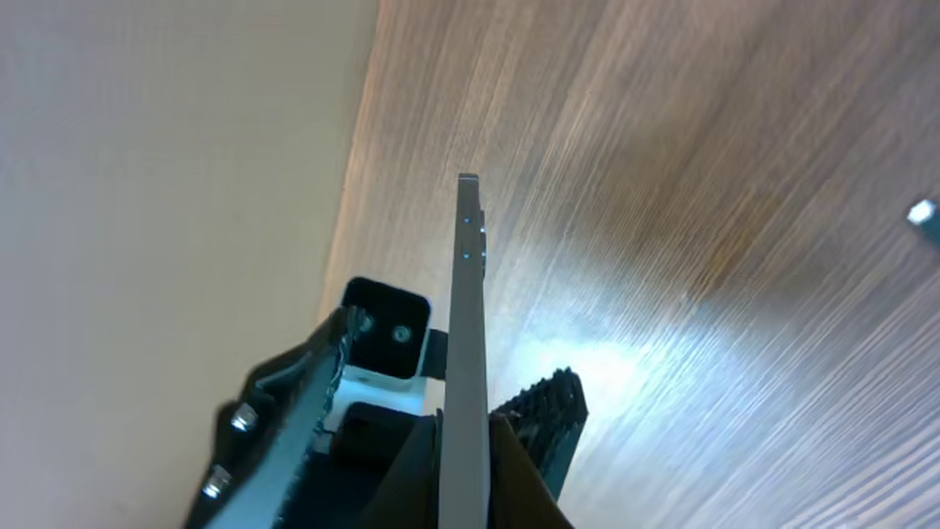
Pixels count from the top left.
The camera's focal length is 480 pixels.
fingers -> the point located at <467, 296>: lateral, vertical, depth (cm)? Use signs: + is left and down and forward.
[-0.1, -1.8, 2.6]
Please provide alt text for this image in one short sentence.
A slim grey object extends upward near a black gripper above a brown wood-grain surface.
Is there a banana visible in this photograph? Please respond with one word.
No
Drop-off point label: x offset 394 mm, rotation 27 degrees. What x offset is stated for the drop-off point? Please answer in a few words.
394 mm
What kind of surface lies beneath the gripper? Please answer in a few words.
A brown wood-grain surface
